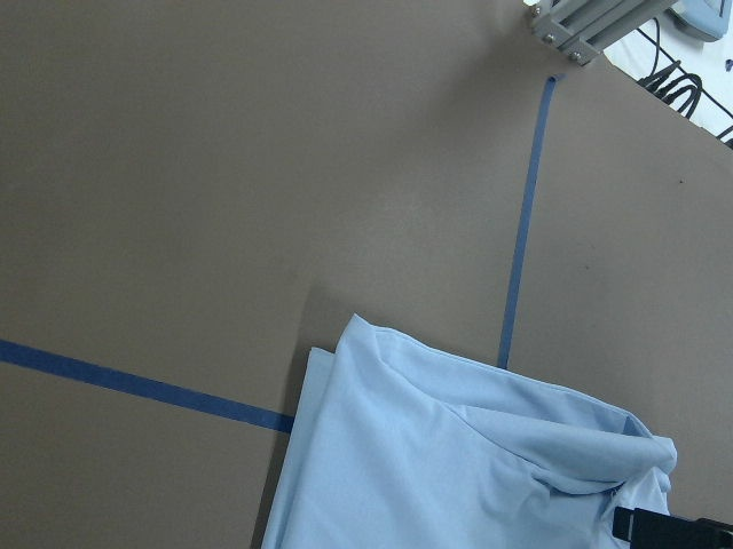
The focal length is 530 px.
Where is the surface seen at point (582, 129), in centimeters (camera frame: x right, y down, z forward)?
(19.6, -13.5, 48.6)

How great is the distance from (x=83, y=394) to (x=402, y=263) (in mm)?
212

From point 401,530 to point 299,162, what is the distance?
247 millimetres

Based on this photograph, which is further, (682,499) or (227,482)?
(682,499)

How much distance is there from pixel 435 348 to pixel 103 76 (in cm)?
27.2

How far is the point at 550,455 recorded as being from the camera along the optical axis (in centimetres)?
38.8

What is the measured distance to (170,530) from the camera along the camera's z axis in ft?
0.93

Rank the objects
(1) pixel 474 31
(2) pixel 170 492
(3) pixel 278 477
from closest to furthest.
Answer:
(2) pixel 170 492
(3) pixel 278 477
(1) pixel 474 31

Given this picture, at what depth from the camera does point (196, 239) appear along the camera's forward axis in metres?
0.32

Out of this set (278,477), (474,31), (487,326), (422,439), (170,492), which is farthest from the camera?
(474,31)

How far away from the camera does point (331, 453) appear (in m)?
0.32

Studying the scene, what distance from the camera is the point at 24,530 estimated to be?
256mm

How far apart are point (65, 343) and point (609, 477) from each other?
15.21 inches

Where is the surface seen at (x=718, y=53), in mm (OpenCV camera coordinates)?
(520, -333, 782)

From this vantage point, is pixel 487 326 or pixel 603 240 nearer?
pixel 487 326

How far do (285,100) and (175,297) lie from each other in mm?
152

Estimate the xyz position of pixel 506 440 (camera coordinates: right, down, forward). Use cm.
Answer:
(10.0, 11.7, 38.0)

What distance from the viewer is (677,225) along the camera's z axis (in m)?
0.52

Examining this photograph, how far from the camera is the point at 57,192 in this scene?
289mm

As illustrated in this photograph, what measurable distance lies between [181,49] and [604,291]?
1.245 feet

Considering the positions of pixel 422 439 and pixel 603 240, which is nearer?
pixel 422 439

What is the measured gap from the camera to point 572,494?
40.2cm

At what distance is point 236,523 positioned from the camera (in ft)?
0.98
